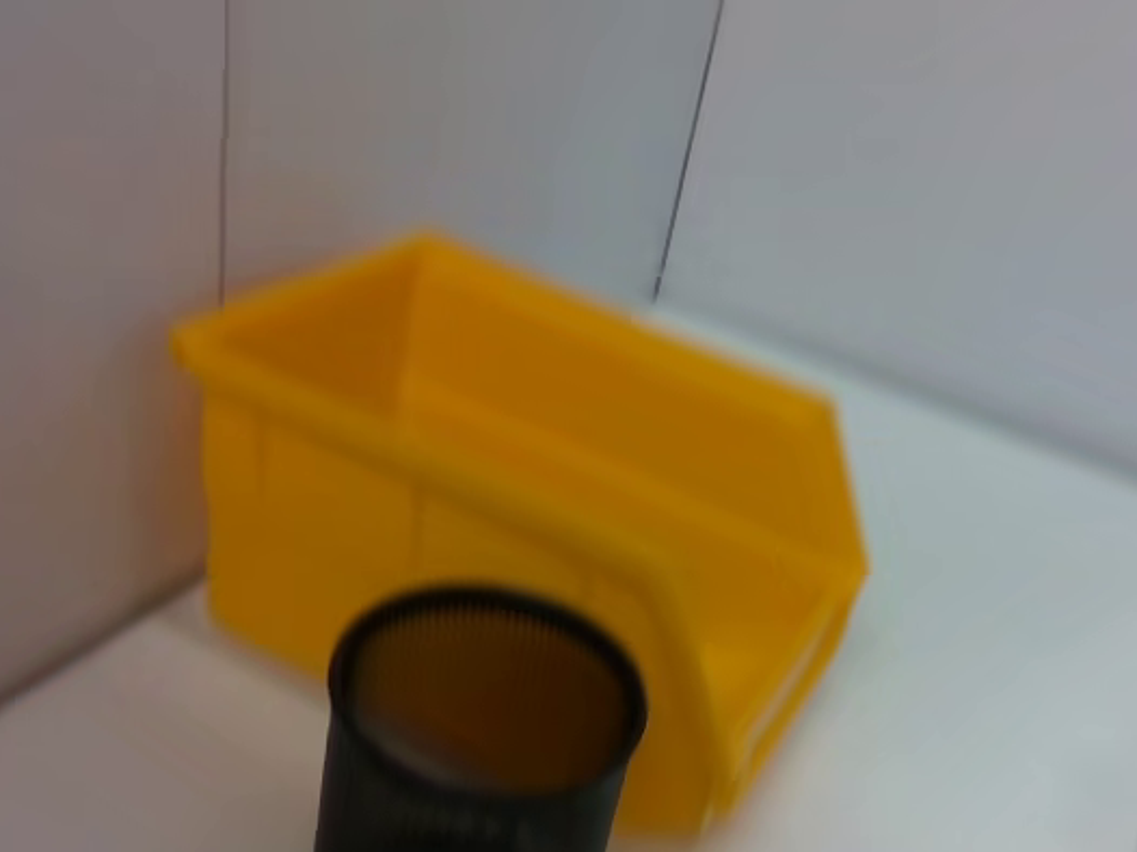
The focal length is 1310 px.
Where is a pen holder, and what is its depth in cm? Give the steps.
Location: (480, 844)
Edge pixels: (321, 803), (610, 829)
Span in the image = √((610 - 321)² + (829 - 803)²) = 290 px
Actual span ≈ 7.4 cm
Distance from the camera = focal length × actual span / span in the image = 1310 × 7.4 / 290 = 33.4 cm
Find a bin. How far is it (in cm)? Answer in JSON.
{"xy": [530, 435], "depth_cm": 53.1}
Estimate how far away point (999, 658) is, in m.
0.583
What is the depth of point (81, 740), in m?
0.436
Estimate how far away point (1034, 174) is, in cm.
72.2
